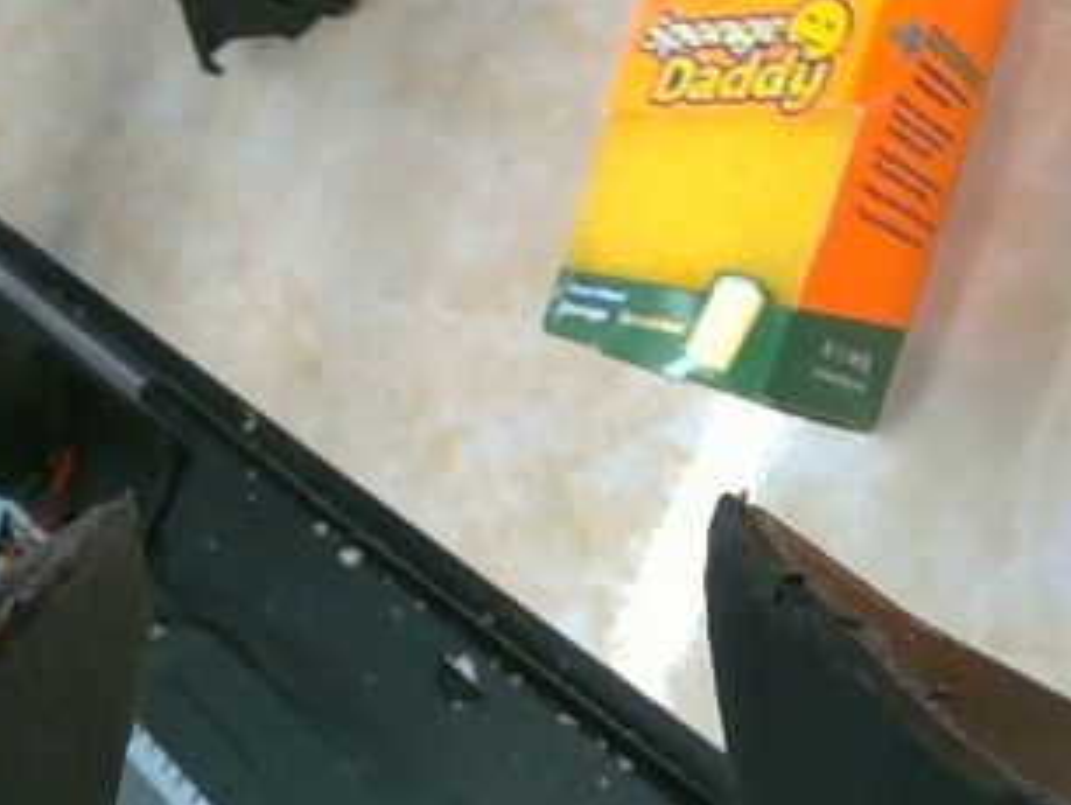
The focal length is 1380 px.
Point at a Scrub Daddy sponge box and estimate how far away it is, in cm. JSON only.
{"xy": [806, 54], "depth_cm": 32.9}
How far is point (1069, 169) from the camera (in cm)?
35.2
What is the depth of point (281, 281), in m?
0.539
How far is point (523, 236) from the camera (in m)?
0.464
